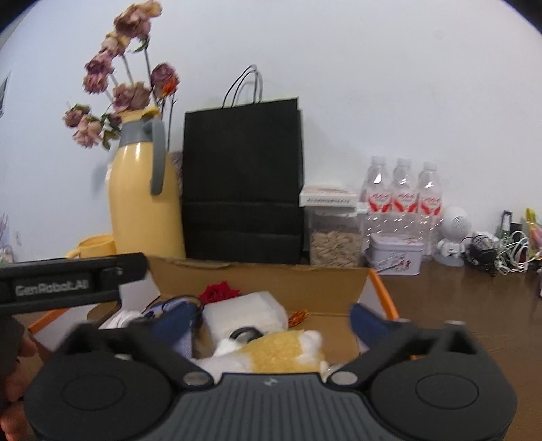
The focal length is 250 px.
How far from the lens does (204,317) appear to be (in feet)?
0.857

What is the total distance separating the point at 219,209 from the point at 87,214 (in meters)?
0.595

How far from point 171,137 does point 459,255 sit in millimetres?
789

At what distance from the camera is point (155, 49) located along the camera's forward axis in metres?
0.511

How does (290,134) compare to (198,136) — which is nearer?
(290,134)

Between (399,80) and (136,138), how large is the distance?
1.882 ft

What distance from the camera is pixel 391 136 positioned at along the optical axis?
489mm

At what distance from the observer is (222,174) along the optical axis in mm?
487

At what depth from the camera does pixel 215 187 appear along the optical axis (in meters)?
0.496

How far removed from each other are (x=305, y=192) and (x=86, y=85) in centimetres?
58.0

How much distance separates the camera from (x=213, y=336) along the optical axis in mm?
236

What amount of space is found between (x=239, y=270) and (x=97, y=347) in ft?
0.866

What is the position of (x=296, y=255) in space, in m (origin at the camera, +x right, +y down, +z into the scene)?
(0.048, 0.021, 0.488)

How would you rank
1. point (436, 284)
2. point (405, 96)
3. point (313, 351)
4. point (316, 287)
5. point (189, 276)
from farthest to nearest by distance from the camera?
1. point (405, 96)
2. point (436, 284)
3. point (189, 276)
4. point (316, 287)
5. point (313, 351)

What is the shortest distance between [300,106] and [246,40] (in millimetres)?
237

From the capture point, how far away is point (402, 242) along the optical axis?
1.437ft

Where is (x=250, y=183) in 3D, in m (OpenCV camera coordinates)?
(-0.041, -0.118, 0.476)

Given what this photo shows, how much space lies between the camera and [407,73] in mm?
427

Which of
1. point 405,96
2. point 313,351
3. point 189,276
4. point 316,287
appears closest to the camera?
point 313,351

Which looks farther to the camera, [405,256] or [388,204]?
[388,204]

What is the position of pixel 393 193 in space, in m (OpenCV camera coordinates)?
(0.262, -0.109, 0.490)

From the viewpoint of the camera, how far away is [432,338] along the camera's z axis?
0.073 m

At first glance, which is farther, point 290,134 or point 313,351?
point 290,134
